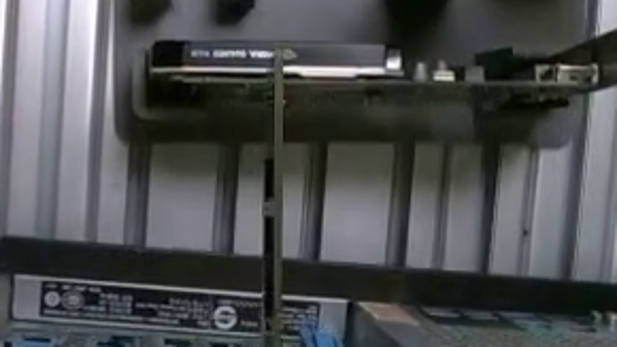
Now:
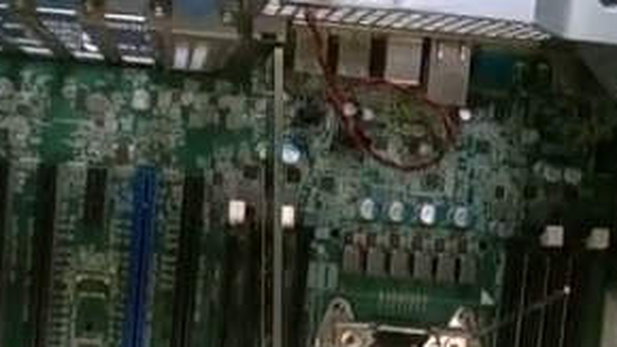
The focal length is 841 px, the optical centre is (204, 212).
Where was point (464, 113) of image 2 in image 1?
out of view
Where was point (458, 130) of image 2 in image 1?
out of view
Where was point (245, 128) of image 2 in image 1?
out of view
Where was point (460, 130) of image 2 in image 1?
out of view
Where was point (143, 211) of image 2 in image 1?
out of view
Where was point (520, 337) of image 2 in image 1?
out of view
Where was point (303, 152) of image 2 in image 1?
out of view
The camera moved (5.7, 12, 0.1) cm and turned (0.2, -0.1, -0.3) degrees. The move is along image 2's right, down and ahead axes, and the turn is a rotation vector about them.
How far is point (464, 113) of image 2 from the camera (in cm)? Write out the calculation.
In image 1: out of view, so can't triangulate
Estimated depth: about 35.3 cm
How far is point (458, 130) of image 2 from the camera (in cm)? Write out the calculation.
In image 1: out of view, so can't triangulate
Estimated depth: about 36.3 cm
